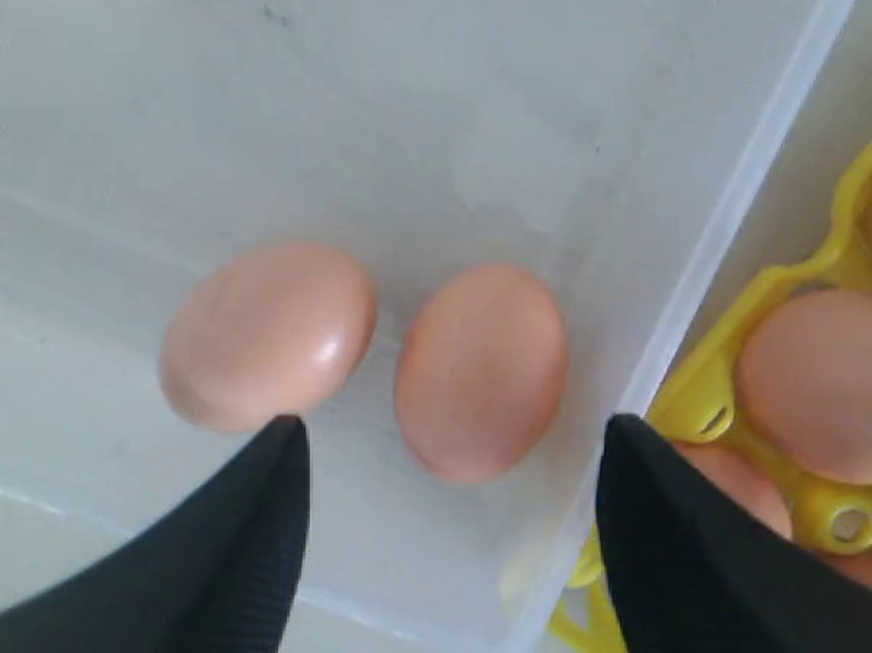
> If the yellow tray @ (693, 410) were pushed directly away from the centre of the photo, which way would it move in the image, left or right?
Right
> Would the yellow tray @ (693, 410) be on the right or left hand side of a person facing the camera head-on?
Left
